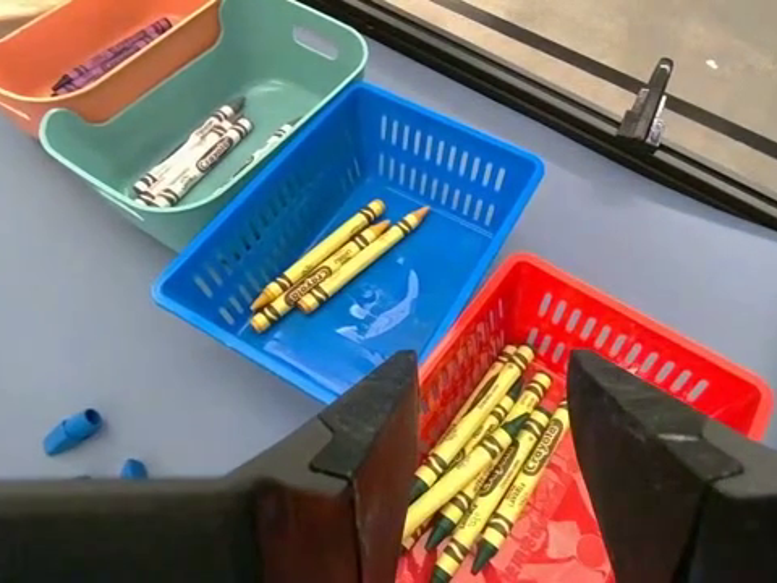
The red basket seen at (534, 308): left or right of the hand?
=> right
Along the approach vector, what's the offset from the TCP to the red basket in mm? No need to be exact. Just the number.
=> 121
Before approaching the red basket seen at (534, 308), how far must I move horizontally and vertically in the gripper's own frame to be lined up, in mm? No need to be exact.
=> right: 30, then down: 35
